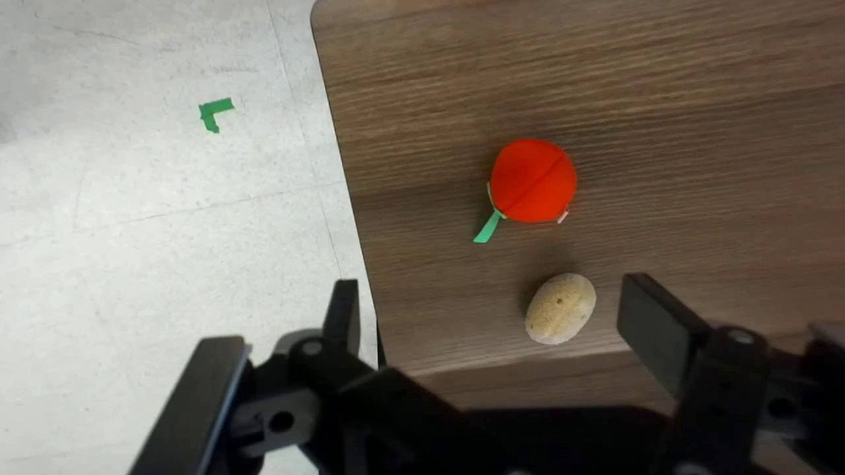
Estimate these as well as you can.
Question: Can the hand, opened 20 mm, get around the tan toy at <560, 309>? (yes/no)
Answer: No.

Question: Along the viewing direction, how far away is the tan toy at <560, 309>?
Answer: ~346 mm.

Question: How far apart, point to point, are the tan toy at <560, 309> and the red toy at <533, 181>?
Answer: ~96 mm.

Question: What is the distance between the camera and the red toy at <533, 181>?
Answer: ~317 mm.

